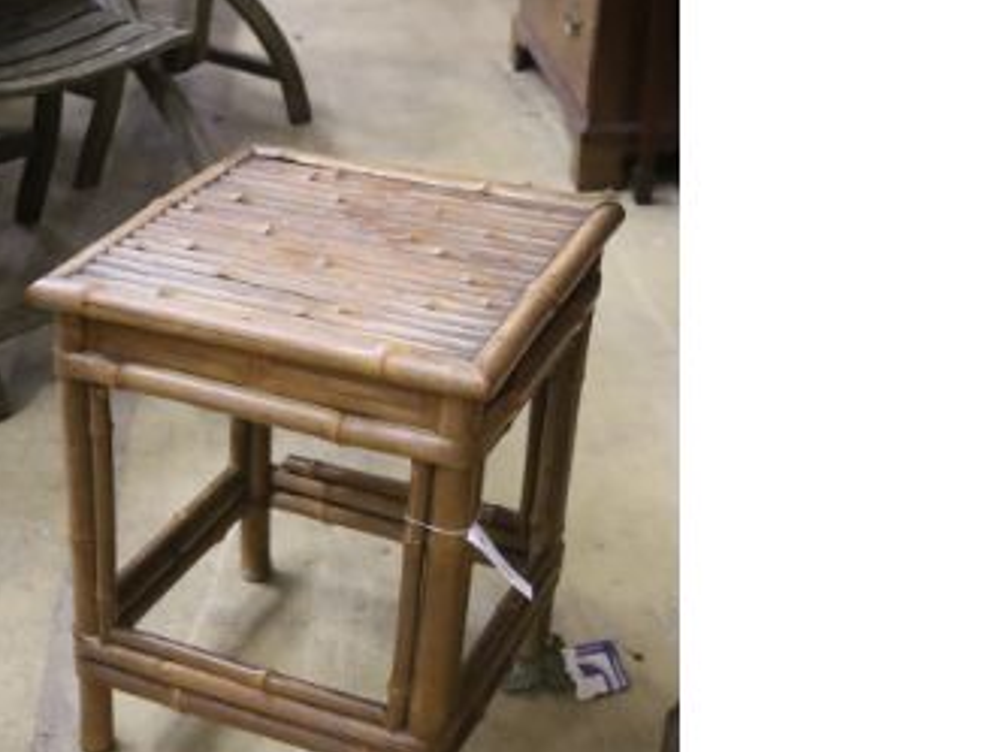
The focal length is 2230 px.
distance the bamboo side table at [339, 372] and the bamboo stretcher rail at [267, 409]
[m] -> Approximately 0.07 m.
distance from camera to the surface at [454, 436]? [m] -> Depth: 1.60 m.
Distance from camera to the surface at [291, 218]: does it exceed 0.86 m? -> yep
For this image, determine the depth of the bamboo table leg at [436, 647]. [m] -> I'd say 1.71 m.
Length of the straight line joining the square bamboo table top at [345, 270] and the surface at [318, 554]? [m] -> Around 0.58 m, point to point.
What is the direct line distance between the bamboo table leg at [436, 647] and the surface at [433, 321]? [m] -> roughly 0.26 m
